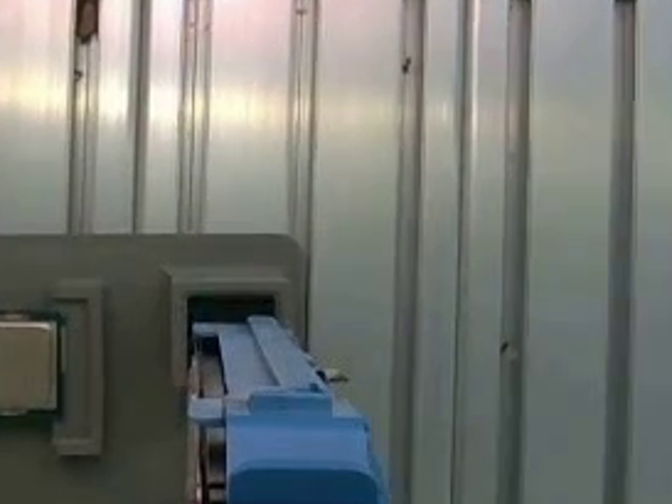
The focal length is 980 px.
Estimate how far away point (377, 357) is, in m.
0.35
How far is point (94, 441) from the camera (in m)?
0.34
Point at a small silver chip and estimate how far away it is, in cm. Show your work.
Location: (8, 352)
Edges: (9, 320), (9, 414)
Size in pixels = 414 − 320 = 94 px
Actual size ≈ 3.2 cm
Depth = focal length × actual size ÷ size in pixels = 980 × 3.2 ÷ 94 = 33.4 cm
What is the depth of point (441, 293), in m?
0.36
